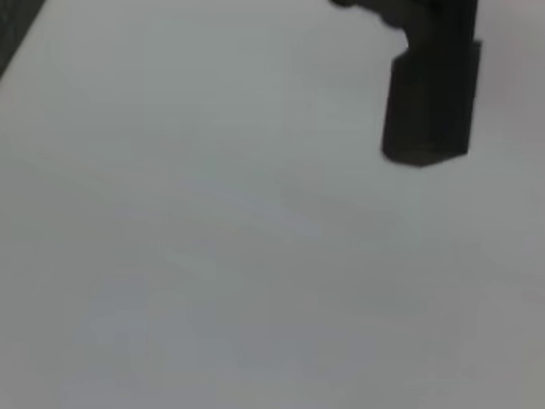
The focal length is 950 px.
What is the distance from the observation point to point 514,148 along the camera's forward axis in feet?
0.857

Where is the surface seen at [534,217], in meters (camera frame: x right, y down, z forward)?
(0.069, 0.004, 0.254)

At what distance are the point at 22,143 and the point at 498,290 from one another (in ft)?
0.420

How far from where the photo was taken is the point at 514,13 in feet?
0.913

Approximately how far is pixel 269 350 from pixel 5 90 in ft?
0.322

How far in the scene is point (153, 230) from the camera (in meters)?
0.240

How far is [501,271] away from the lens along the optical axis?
247 millimetres

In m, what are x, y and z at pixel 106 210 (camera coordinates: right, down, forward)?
(-0.043, 0.001, 0.241)

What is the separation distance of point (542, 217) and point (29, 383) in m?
0.138

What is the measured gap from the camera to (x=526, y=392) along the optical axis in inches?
9.28

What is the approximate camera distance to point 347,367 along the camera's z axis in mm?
233

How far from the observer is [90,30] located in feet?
0.854

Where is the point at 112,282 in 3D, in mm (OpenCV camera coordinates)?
(-40, 19, 234)

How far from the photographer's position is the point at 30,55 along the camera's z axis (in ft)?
0.839

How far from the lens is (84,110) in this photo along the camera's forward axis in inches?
9.88

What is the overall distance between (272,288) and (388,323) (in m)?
0.030
